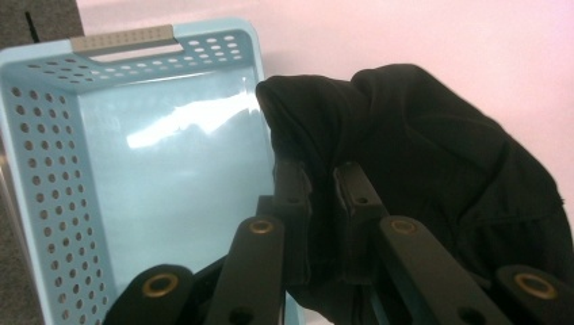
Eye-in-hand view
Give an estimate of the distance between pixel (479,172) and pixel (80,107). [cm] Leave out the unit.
36.3
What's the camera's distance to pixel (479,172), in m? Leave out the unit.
0.166
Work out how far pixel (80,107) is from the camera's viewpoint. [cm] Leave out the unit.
30.7
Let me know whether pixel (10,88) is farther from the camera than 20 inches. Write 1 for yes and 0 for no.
0
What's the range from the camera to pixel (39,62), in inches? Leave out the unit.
9.2
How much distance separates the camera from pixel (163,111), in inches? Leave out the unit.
12.3
